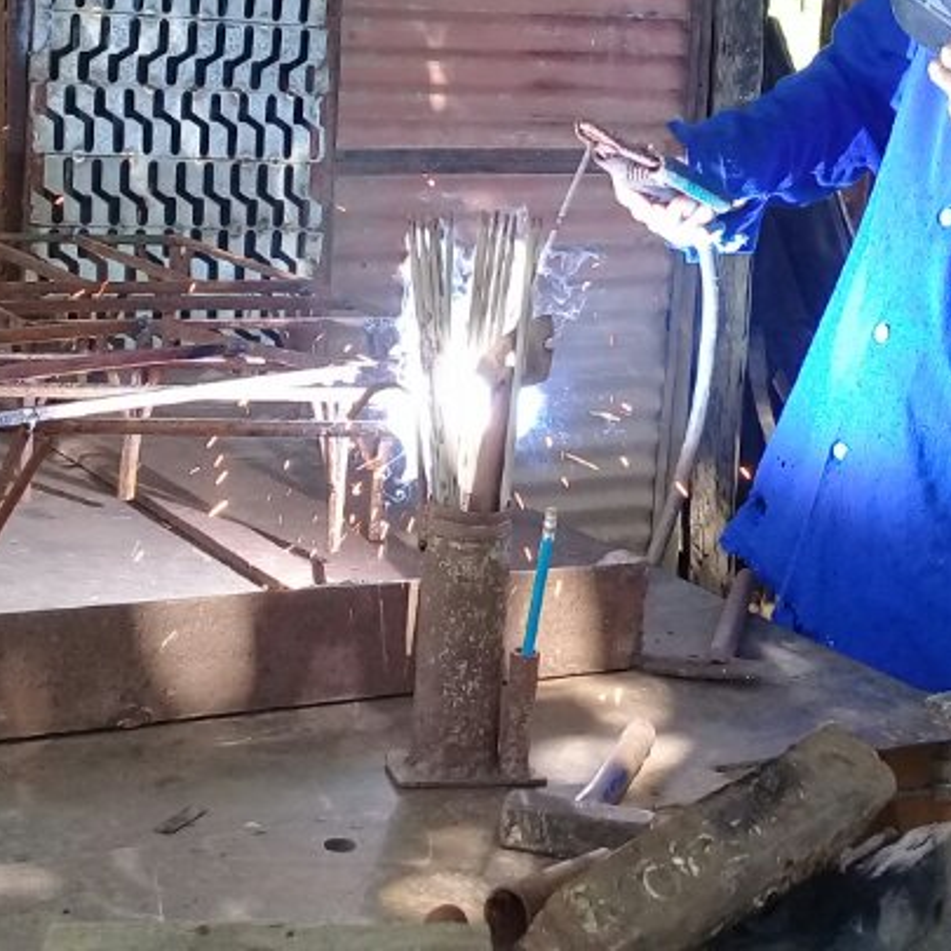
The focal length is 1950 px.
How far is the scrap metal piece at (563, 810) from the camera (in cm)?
218.4
